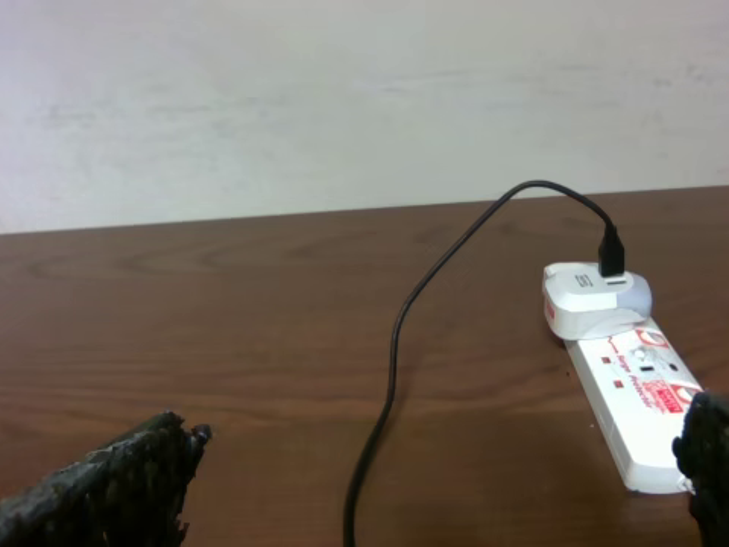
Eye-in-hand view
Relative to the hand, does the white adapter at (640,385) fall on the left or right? right
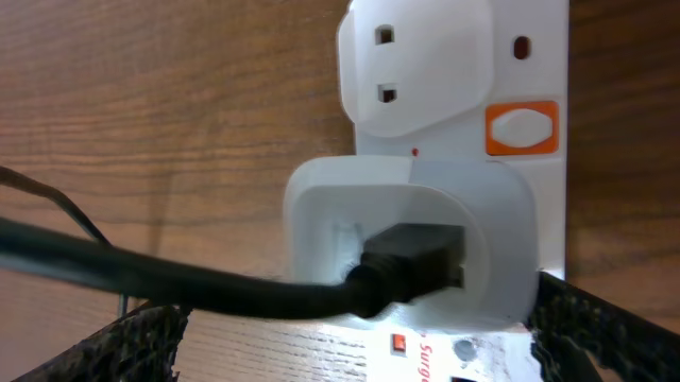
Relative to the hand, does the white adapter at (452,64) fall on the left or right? right
